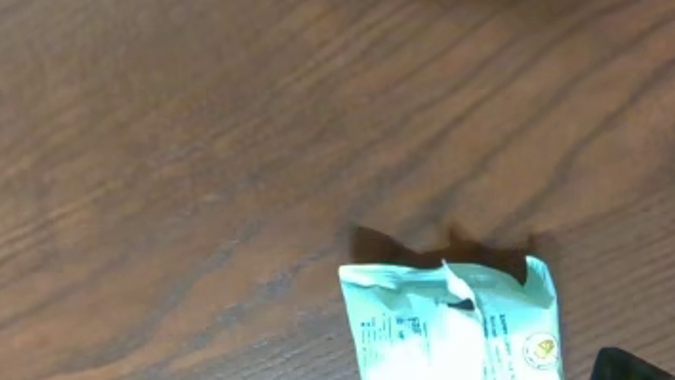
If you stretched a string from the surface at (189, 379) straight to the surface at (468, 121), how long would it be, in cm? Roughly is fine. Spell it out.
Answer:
Sixteen centimetres
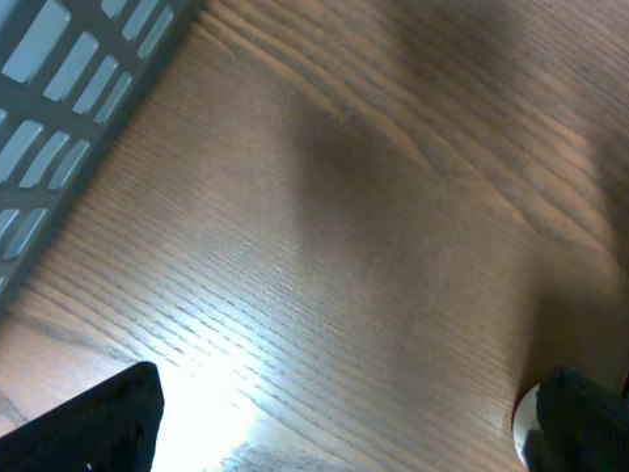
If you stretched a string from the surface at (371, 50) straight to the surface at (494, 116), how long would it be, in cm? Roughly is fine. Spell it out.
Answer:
Nine centimetres
